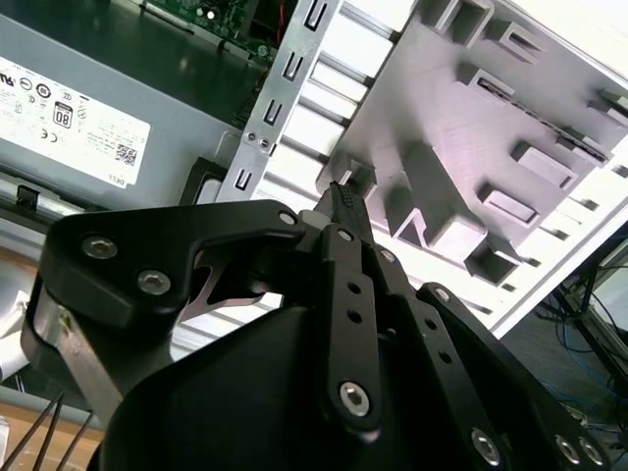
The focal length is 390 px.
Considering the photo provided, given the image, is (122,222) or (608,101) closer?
(122,222)

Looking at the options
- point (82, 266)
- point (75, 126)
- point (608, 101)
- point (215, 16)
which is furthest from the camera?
point (608, 101)

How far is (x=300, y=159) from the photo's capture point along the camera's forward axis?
36.9 cm

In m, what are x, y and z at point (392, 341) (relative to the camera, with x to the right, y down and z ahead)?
(0.019, 0.026, 0.094)

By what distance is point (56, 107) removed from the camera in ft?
0.63

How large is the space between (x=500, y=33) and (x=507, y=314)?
31.7 cm

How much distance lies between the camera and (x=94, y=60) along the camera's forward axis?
0.593ft

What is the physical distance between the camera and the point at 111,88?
0.613 ft

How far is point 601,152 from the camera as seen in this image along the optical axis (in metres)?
0.32

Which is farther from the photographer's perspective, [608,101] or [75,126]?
[608,101]

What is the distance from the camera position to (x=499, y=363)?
0.10 meters

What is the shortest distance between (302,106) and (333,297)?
0.29m

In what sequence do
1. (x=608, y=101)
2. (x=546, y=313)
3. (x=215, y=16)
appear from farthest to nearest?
1. (x=546, y=313)
2. (x=608, y=101)
3. (x=215, y=16)

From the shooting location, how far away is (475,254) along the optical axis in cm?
40.9

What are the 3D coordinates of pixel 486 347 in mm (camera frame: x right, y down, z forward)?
(45, 30, 101)

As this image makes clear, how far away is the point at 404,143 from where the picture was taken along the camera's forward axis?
0.35 m

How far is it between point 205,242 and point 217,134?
0.394 feet

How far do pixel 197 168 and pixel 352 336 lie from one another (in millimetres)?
147

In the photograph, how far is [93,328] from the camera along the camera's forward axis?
2.83 inches

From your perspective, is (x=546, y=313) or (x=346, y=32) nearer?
(x=346, y=32)

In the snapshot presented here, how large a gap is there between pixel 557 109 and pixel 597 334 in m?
1.02

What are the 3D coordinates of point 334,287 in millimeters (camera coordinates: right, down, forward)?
(5, 13, 89)

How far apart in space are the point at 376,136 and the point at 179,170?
0.20m
